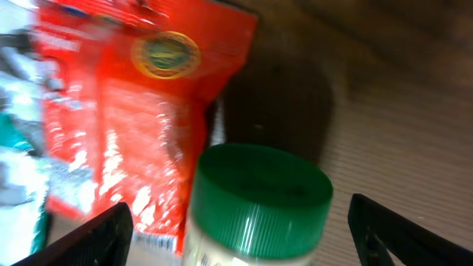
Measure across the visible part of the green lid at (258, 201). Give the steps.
Real span ~ 5.8 cm
Opposite edges: (194, 185), (325, 218)
Span in the image = sqrt((325 - 194)**2 + (218 - 185)**2) = 135 px
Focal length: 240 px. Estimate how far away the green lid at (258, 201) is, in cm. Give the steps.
Distance = focal length * real span / span in the image = 240 * 5.8 / 135 = 10.3 cm
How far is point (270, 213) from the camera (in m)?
0.091
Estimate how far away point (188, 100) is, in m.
0.113
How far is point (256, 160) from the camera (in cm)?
12.2
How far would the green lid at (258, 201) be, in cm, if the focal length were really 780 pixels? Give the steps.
Distance = focal length * real span / span in the image = 780 * 5.8 / 135 = 33.5 cm
